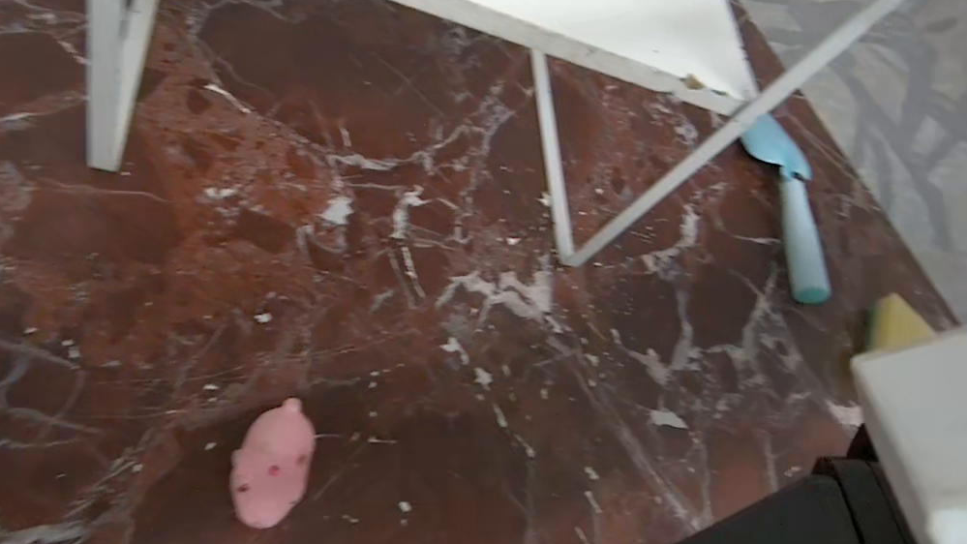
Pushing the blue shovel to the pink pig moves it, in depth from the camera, closer
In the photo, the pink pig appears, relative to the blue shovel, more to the left.
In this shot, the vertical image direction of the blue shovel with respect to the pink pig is up.
